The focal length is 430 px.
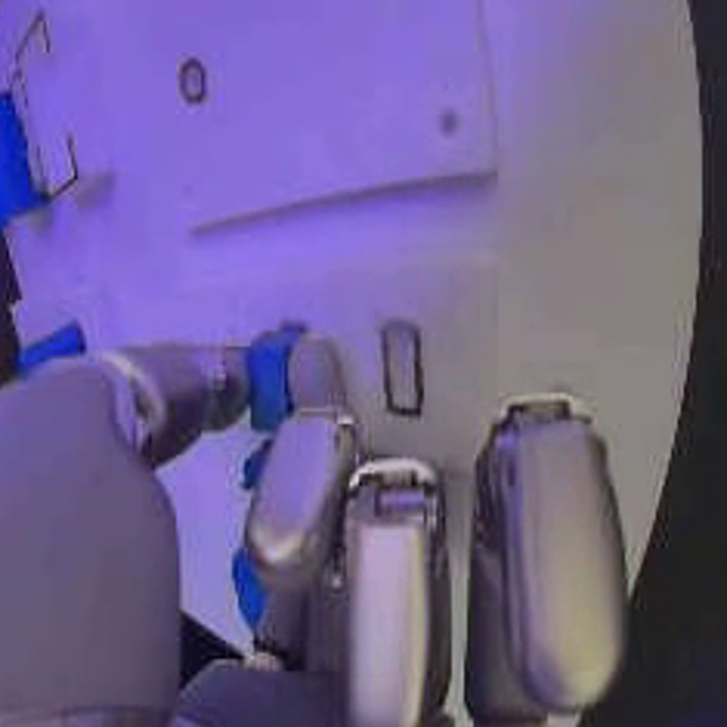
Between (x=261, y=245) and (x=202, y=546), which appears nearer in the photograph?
(x=261, y=245)

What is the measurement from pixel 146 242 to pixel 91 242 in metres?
0.051

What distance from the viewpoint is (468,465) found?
123 millimetres

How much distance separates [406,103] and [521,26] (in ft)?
0.108

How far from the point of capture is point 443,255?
0.367 feet

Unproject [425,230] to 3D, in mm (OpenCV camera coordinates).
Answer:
(17, -29, 113)

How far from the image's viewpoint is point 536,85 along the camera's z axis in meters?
0.093

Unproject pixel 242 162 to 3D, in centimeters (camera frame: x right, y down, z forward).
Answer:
(-3.6, -5.3, 12.4)

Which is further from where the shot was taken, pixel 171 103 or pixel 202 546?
pixel 202 546

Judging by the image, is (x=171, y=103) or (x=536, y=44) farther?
(x=171, y=103)

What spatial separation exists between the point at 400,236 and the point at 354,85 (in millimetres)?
35

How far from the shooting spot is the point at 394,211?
11.5 cm

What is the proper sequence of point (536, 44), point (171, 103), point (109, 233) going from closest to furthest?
point (536, 44) < point (171, 103) < point (109, 233)

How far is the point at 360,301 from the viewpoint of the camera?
0.407 feet

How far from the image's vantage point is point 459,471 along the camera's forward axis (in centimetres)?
12.5

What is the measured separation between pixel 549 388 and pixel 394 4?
0.087 metres

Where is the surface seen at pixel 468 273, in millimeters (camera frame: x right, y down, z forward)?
(28, -19, 110)

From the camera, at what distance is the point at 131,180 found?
154 millimetres

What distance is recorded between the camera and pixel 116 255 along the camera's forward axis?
17.4cm

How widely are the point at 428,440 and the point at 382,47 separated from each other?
8.8 centimetres

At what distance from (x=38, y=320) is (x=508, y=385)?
0.291 metres

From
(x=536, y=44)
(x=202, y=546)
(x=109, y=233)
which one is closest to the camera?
(x=536, y=44)

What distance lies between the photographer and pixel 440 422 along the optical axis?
124 mm
